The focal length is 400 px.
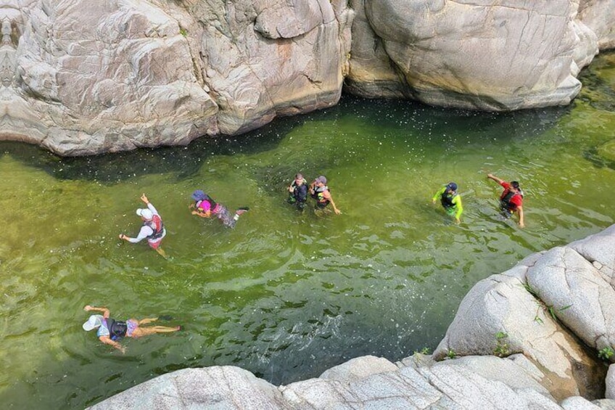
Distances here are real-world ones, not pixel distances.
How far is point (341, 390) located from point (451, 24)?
1343 centimetres

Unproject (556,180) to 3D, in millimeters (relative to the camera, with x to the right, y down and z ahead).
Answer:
(8254, -817, 13297)

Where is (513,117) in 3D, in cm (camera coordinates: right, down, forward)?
(856, -364, 1666)

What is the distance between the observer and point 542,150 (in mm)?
14898

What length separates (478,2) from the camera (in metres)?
14.3

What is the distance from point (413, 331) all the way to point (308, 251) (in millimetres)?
3273

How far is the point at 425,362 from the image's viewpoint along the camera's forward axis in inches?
302

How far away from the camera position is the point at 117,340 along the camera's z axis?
8.38 metres

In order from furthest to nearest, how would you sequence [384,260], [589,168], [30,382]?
[589,168] > [384,260] > [30,382]

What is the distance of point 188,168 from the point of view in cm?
1325

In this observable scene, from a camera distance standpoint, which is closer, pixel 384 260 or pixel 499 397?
pixel 499 397

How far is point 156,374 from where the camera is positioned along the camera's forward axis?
8.03 m

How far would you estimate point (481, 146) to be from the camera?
15.0 metres

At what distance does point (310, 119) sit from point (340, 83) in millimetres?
2111

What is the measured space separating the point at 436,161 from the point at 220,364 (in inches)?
389

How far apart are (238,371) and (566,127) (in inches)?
641

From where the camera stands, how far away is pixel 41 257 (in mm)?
10031

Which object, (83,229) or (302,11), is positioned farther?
(302,11)

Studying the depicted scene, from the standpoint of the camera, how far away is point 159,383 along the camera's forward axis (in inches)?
219

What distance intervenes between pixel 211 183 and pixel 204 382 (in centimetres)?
792

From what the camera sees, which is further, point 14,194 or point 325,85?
point 325,85

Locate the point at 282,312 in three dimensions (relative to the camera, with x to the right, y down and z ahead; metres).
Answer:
(-0.57, 2.45, 9.17)

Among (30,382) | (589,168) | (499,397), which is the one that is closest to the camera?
(499,397)
